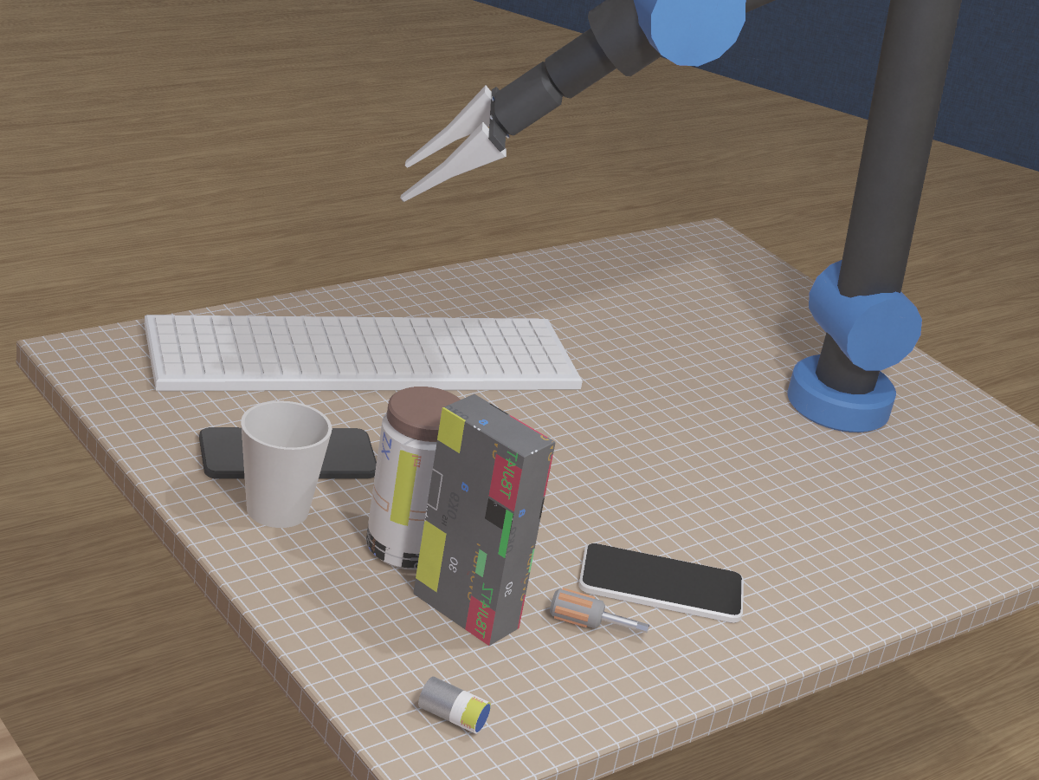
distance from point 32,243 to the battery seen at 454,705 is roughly 2.14 m
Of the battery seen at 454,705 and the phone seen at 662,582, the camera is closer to the battery.
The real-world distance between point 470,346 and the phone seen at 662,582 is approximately 0.41 m.
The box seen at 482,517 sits 1.40 m from the camera.
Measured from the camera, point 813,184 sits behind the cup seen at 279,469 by 2.59 m.
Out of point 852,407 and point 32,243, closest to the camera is point 852,407.
